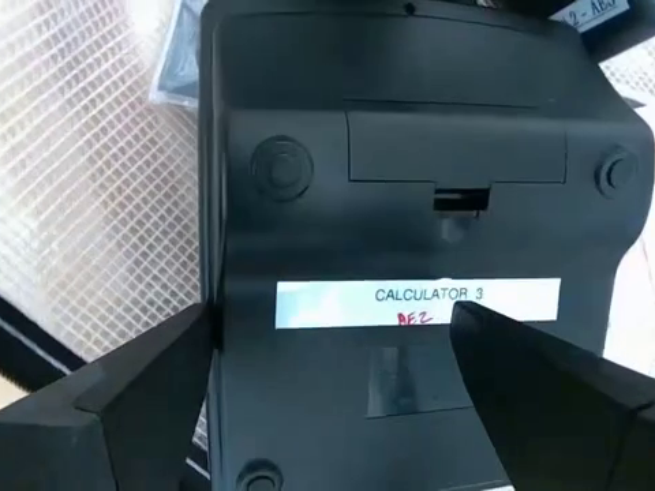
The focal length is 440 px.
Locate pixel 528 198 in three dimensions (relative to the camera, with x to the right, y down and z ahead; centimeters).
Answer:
(4.8, -1.1, 10.9)

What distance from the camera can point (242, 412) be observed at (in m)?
0.104

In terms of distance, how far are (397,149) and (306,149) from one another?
0.021m

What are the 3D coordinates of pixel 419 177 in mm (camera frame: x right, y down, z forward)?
(21, -15, 102)

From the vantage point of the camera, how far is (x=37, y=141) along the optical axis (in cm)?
12.0

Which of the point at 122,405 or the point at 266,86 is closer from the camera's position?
the point at 122,405

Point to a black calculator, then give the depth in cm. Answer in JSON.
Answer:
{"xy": [410, 273], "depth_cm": 10.7}

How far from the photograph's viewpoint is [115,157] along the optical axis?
12.6 centimetres

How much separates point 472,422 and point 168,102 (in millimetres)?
125

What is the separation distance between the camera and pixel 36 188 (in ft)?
0.390

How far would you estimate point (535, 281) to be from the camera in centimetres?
11.4

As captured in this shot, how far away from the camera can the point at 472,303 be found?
4.17 inches

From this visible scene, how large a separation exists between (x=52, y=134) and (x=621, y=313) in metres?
0.204

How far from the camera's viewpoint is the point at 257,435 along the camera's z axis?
106 millimetres

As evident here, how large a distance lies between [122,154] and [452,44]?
0.095 meters

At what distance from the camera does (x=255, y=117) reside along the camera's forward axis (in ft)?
0.306

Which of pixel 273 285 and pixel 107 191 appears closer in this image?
pixel 273 285

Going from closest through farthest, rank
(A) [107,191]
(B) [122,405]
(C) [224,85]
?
(B) [122,405] < (C) [224,85] < (A) [107,191]
